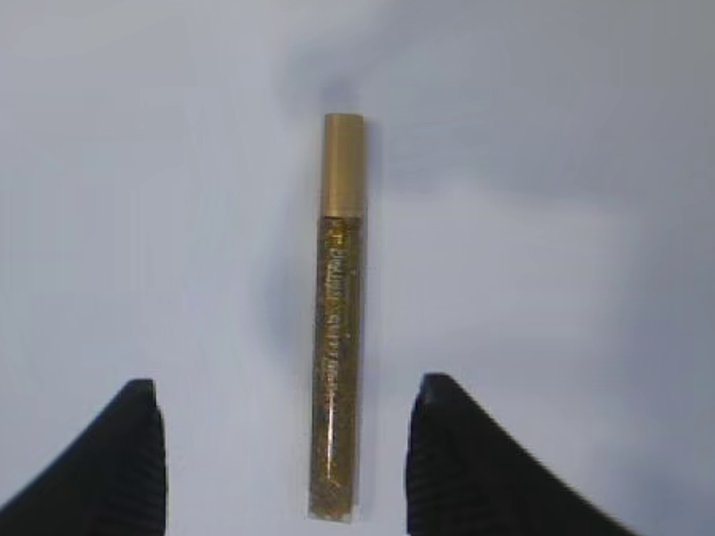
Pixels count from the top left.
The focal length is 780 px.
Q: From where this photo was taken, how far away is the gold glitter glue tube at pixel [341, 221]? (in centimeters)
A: Somewhere near 24.4 cm.
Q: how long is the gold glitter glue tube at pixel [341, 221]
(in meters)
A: Approximately 0.130 m.
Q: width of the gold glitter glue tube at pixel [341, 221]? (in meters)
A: I'd estimate 0.015 m.
